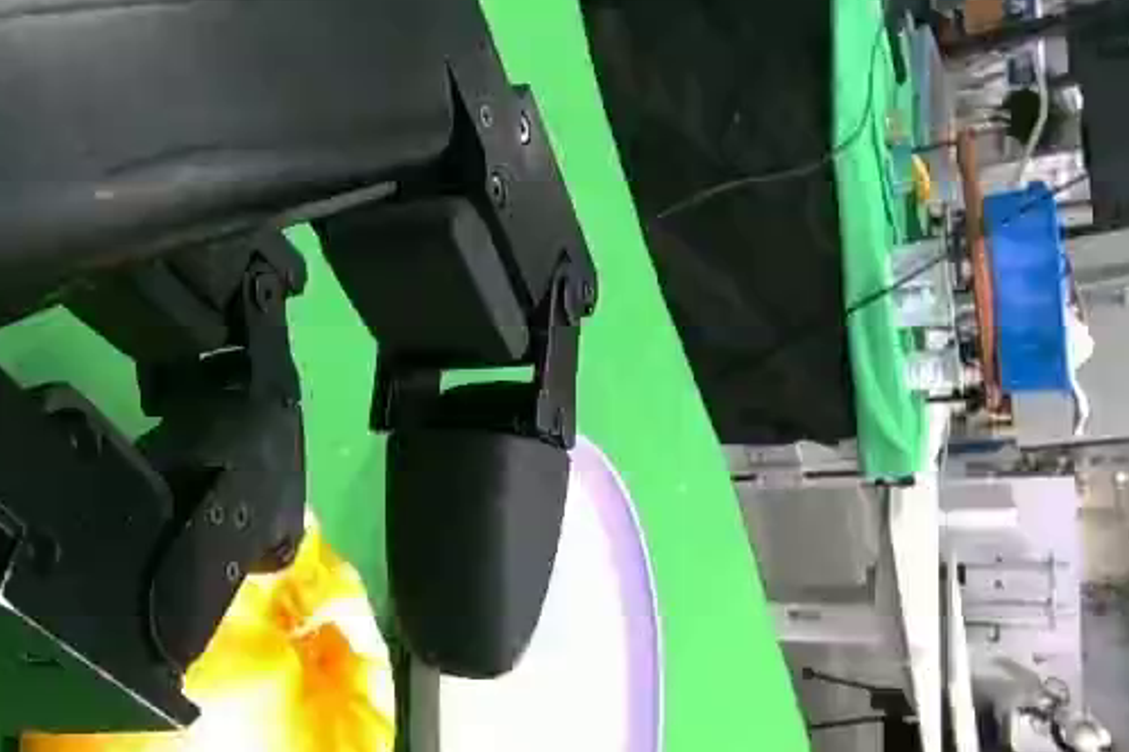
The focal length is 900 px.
Query: From the middle of the image, which direction, right or left, should a sideways sweep go so that it reaches the border having never met the blue bin seen at column 1025, row 238? Answer in JSON.
Result: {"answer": "left"}
Query: For someone standing behind the camera and looking the same way, is the blue bin seen at column 1025, row 238 to their right or left? Answer in JSON.
Result: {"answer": "right"}
